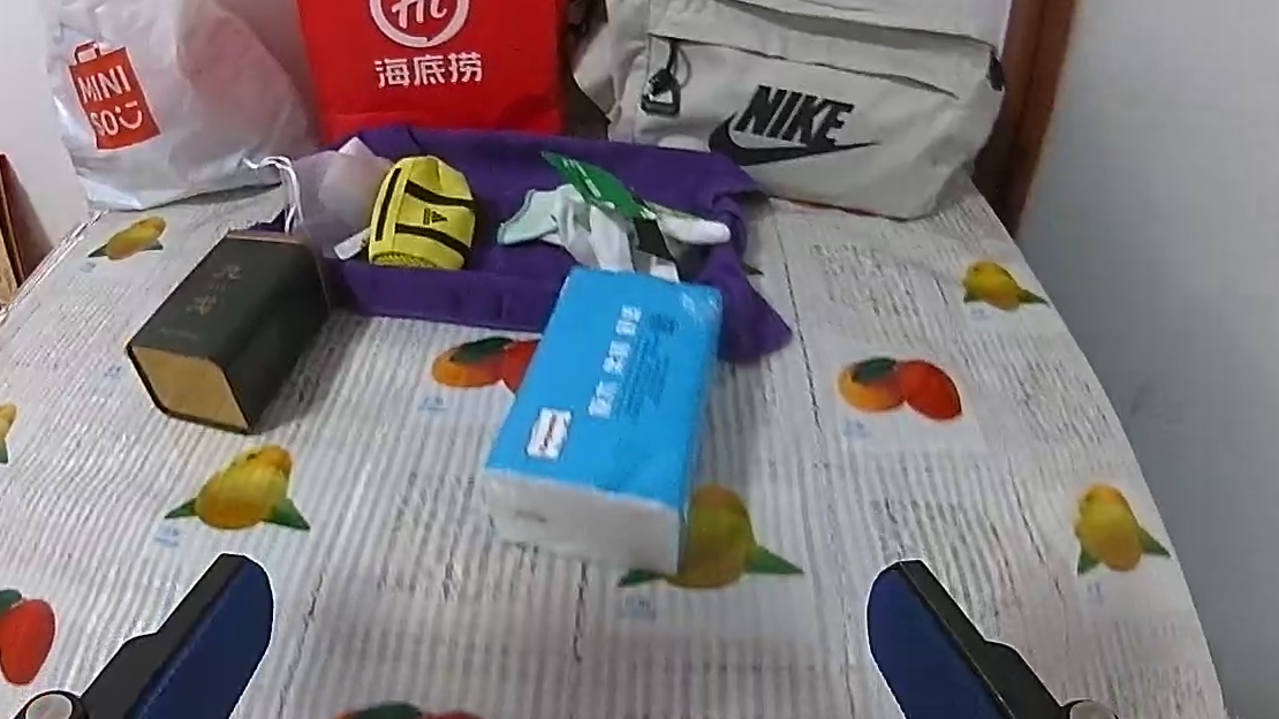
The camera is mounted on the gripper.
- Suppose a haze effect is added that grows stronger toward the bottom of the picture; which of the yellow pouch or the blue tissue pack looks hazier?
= the blue tissue pack
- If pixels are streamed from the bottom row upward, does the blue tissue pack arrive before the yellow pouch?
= yes
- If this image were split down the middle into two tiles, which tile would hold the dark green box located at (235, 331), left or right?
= left
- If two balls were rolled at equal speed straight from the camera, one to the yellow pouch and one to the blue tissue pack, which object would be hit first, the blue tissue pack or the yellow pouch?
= the blue tissue pack
